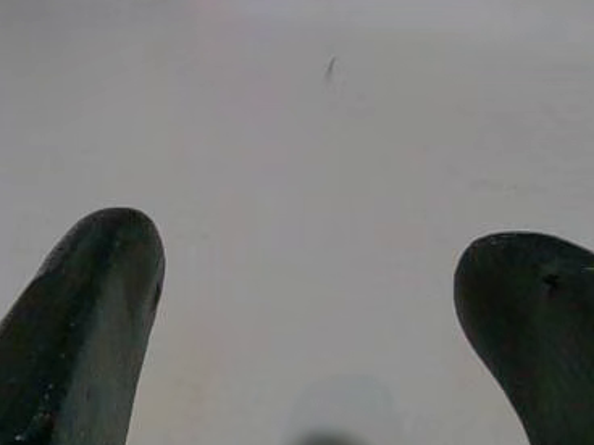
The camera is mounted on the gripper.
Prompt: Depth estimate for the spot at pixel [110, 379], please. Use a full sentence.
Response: The image puts the spot at pixel [110, 379] at a depth of 76 mm.

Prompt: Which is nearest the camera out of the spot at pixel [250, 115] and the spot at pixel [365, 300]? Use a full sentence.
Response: For the spot at pixel [250, 115] versus the spot at pixel [365, 300], closer to the camera is the spot at pixel [365, 300].

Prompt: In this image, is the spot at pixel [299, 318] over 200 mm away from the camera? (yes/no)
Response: no

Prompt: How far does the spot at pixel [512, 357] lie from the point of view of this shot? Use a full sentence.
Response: The distance between the lens and the spot at pixel [512, 357] is 92 mm.

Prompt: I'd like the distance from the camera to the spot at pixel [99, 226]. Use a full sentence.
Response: From the viewpoint of this photo, the spot at pixel [99, 226] is 87 mm away.

